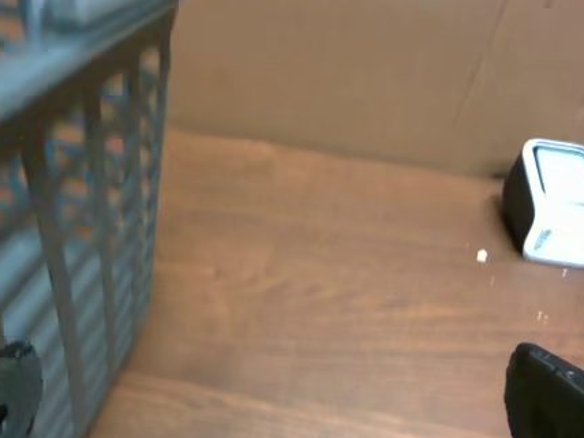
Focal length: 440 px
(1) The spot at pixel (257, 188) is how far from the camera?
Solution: 53.7 cm
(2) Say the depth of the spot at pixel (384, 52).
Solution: 54.6 cm
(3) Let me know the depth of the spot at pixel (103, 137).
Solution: 16.7 cm
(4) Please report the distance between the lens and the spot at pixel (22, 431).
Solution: 8.4 cm
